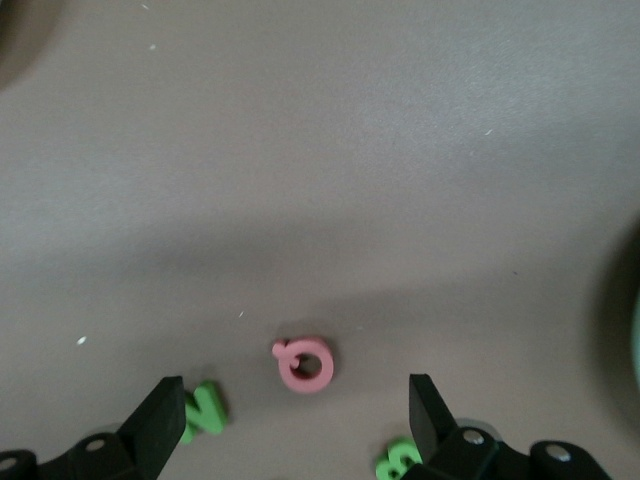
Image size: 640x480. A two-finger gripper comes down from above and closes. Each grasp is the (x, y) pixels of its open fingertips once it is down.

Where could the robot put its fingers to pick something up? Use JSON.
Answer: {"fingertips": [[178, 414], [236, 398]]}

